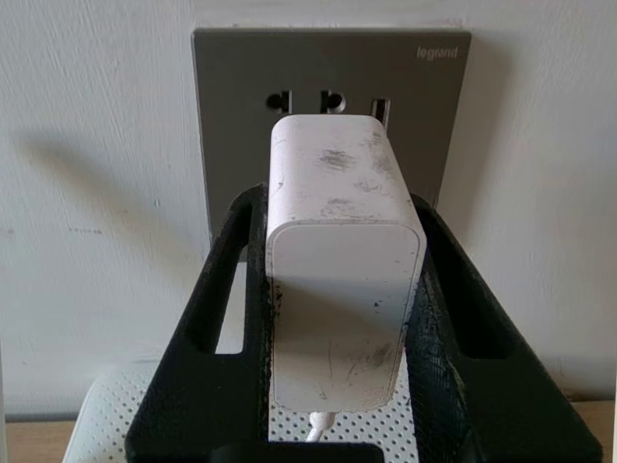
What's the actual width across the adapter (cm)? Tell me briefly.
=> Close to 2.9 cm.
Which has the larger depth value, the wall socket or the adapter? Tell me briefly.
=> The wall socket.
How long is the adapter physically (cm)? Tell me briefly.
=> 7.1 cm or so.
